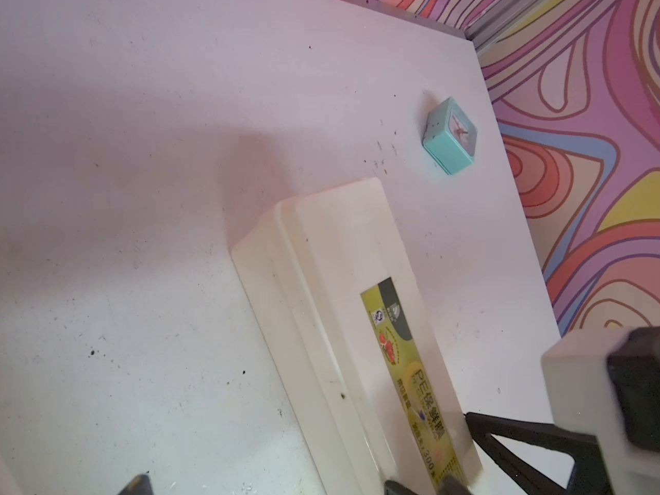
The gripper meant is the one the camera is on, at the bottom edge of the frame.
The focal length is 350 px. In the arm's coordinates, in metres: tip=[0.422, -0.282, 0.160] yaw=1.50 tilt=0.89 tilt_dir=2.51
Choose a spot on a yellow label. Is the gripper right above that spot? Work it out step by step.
Yellow label: at (382, 302)
Where the gripper would land: (161, 439)
Error right in the image ≈ 0.107 m
Error up in the image ≈ 0.077 m
Image right, in the arm's axes = (cos(yaw), sin(yaw)) = (cos(1.50), sin(1.50)) = (0.071, 0.997)
Image up, in the arm's axes = (-sin(yaw), cos(yaw)) = (-0.997, 0.071)
Move = error right * image right + error up * image up = 0.107 * (0.071, 0.997) + 0.077 * (-0.997, 0.071) = (-0.069, 0.112) m
New position = tip + move = (0.422, -0.282) + (-0.069, 0.112) = (0.353, -0.170) m
Length of the move = sqrt((-0.069)^2 + 0.112^2) = 0.132 m
Lined up (within 0.02 m)? 0.132 >= 0.02, so no
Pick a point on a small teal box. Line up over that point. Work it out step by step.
Small teal box: at (450, 131)
Where the gripper would land: (161, 439)
Error right in the image ≈ 0.285 m
Error up in the image ≈ 0.298 m
Image right, in the arm's axes = (cos(yaw), sin(yaw)) = (cos(1.50), sin(1.50)) = (0.071, 0.997)
Image up, in the arm's axes = (-sin(yaw), cos(yaw)) = (-0.997, 0.071)
Move = error right * image right + error up * image up = 0.285 * (0.071, 0.997) + 0.298 * (-0.997, 0.071) = (-0.277, 0.305) m
New position = tip + move = (0.422, -0.282) + (-0.277, 0.305) = (0.145, 0.023) m
Length of the move = sqrt((-0.277)^2 + 0.305^2) = 0.412 m
Lined up to begin with (within 0.02 m)? 0.412 >= 0.02, so no
